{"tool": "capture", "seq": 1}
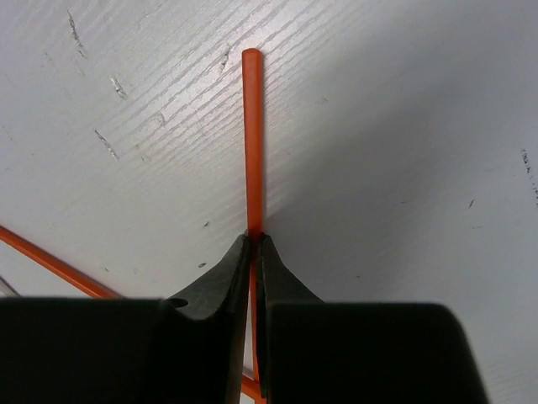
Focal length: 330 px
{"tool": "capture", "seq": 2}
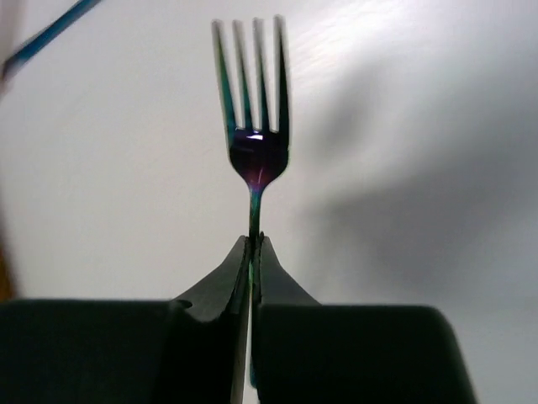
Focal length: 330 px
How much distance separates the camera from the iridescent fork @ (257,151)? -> 4.8 in
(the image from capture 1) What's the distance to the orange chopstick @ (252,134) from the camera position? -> 5.1 in
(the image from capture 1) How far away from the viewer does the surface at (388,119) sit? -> 4.9 in
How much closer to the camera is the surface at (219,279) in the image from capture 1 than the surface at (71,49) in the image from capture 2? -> 5.2 in
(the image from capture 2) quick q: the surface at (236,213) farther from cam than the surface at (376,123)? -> Yes
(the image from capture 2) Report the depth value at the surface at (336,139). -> 6.9 in
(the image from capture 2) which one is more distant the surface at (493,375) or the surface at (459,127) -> The surface at (493,375)
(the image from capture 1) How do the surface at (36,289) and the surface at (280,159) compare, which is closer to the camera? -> The surface at (280,159)
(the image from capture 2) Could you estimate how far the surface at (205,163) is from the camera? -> 8.5 in
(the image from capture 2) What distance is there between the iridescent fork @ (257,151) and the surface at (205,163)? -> 4.0 in
